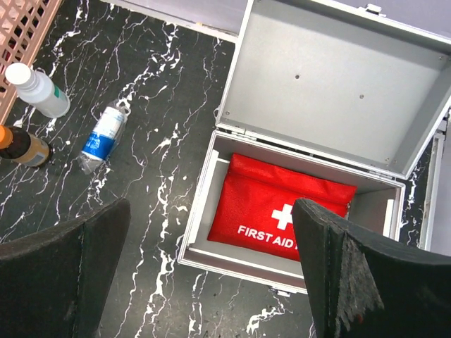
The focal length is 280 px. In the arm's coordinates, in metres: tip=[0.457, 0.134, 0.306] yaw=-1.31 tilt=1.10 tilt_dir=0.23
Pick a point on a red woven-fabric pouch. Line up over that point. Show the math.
Red woven-fabric pouch: at (257, 188)
Going straight down, the gripper lands at: (203, 222)
Offset right in the image ≈ 0.075 m
Offset up in the image ≈ 0.046 m
Image right, in the arm's axes = (cos(yaw), sin(yaw)) = (cos(-1.31), sin(-1.31)) = (0.258, -0.966)
Image up, in the arm's axes = (-sin(yaw), cos(yaw)) = (0.966, 0.258)
Move = offset right × image right + offset up × image up = 0.075 × (0.258, -0.966) + 0.046 × (0.966, 0.258) = (0.064, -0.061) m
Target = tip + move = (0.457, 0.134) + (0.064, -0.061) = (0.521, 0.073) m
Distance to move = √(0.064² + (-0.061)²) = 0.088 m
Already lined up (within 0.02 m)? 0.088 ≥ 0.02, so no
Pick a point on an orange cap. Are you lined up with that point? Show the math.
Orange cap: at (5, 132)
Going straight down, the gripper lands at: (203, 222)
Offset right in the image ≈ -0.240 m
Offset up in the image ≈ 0.101 m
Image right, in the arm's axes = (cos(yaw), sin(yaw)) = (cos(-1.31), sin(-1.31)) = (0.258, -0.966)
Image up, in the arm's axes = (-sin(yaw), cos(yaw)) = (0.966, 0.258)
Move = offset right × image right + offset up × image up = -0.240 × (0.258, -0.966) + 0.101 × (0.966, 0.258) = (0.036, 0.258) m
Target = tip + move = (0.457, 0.134) + (0.036, 0.258) = (0.493, 0.392) m
Distance to move = √(0.036² + 0.258²) = 0.260 m
Lined up (within 0.02 m)? 0.260 ≥ 0.02, so no
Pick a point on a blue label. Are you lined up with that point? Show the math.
Blue label: at (99, 144)
Going straight down, the gripper lands at: (203, 222)
Offset right in the image ≈ -0.154 m
Offset up in the image ≈ 0.110 m
Image right, in the arm's axes = (cos(yaw), sin(yaw)) = (cos(-1.31), sin(-1.31)) = (0.258, -0.966)
Image up, in the arm's axes = (-sin(yaw), cos(yaw)) = (0.966, 0.258)
Move = offset right × image right + offset up × image up = -0.154 × (0.258, -0.966) + 0.110 × (0.966, 0.258) = (0.067, 0.177) m
Target = tip + move = (0.457, 0.134) + (0.067, 0.177) = (0.524, 0.311) m
Distance to move = √(0.067² + 0.177²) = 0.189 m
Lined up (within 0.02 m)? 0.189 ≥ 0.02, so no
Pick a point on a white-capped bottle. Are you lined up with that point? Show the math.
White-capped bottle: at (36, 89)
Going straight down, the gripper lands at: (203, 222)
Offset right in the image ≈ -0.222 m
Offset up in the image ≈ 0.167 m
Image right, in the arm's axes = (cos(yaw), sin(yaw)) = (cos(-1.31), sin(-1.31)) = (0.258, -0.966)
Image up, in the arm's axes = (-sin(yaw), cos(yaw)) = (0.966, 0.258)
Move = offset right × image right + offset up × image up = -0.222 × (0.258, -0.966) + 0.167 × (0.966, 0.258) = (0.104, 0.258) m
Target = tip + move = (0.457, 0.134) + (0.104, 0.258) = (0.561, 0.392) m
Distance to move = √(0.104² + 0.258²) = 0.278 m
Lined up (within 0.02 m)? 0.278 ≥ 0.02, so no
